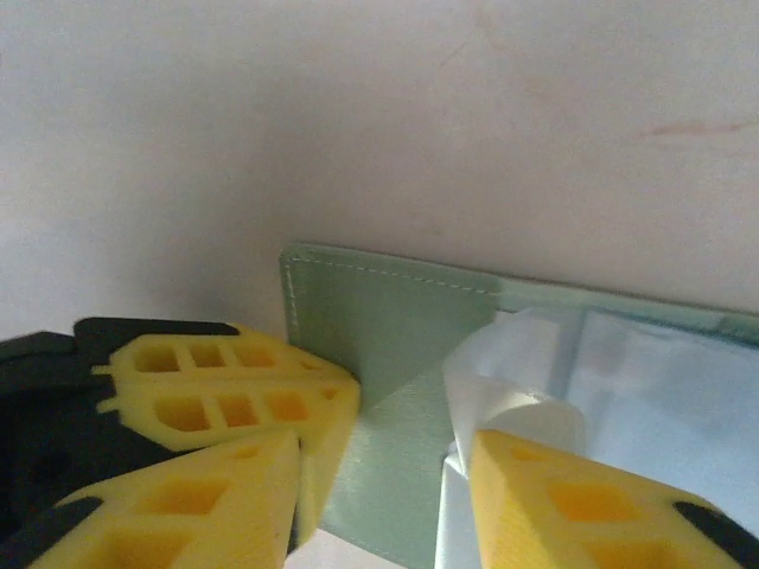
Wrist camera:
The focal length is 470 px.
If the raised sleeve located at [522, 357] were pushed a little toward the left edge of the frame, would it get farther from the centre? No
Suppose a toy car drives from the raised sleeve located at [522, 357] straight to the photo's right side. Does it have to cross the middle of the photo? No
